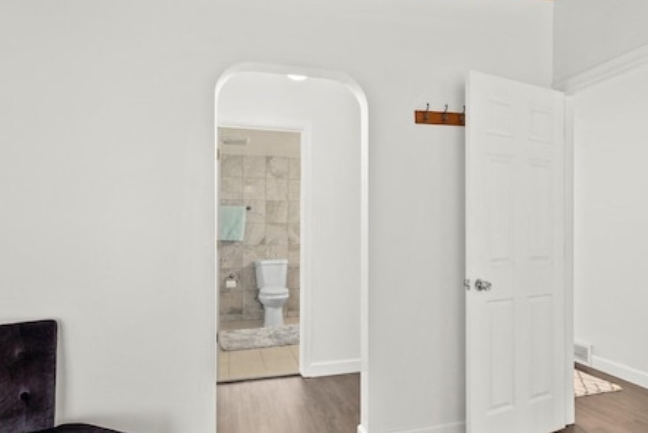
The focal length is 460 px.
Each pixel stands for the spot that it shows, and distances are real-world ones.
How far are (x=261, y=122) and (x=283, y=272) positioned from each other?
2.64 metres

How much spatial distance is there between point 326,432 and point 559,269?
166 centimetres

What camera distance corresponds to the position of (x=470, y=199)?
229cm

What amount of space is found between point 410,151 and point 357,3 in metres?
0.83

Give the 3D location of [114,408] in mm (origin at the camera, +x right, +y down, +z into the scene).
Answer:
(-968, 896, 2150)

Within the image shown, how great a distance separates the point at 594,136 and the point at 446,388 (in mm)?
2602

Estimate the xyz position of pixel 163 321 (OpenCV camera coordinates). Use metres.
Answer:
(-0.76, 0.50, 2.21)

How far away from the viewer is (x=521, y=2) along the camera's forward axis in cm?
269

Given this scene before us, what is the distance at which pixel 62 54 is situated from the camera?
2.16m

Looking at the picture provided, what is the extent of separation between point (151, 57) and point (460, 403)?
2.43 m

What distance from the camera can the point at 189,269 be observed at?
2240 mm

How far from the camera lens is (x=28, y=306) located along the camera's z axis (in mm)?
2110

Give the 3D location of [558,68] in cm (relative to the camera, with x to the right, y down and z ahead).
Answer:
(140, -89, 269)

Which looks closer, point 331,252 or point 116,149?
point 116,149

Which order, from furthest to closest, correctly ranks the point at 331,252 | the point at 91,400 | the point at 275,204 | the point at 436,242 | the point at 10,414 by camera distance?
the point at 275,204, the point at 331,252, the point at 436,242, the point at 91,400, the point at 10,414

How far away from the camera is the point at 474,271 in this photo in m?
2.29

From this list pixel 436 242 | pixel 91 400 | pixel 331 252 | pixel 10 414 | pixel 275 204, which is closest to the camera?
pixel 10 414

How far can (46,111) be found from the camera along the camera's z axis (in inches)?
84.5

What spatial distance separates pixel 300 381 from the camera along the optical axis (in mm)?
3559

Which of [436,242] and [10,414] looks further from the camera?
[436,242]

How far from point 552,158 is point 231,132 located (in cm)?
397

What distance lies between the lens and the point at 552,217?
8.38ft
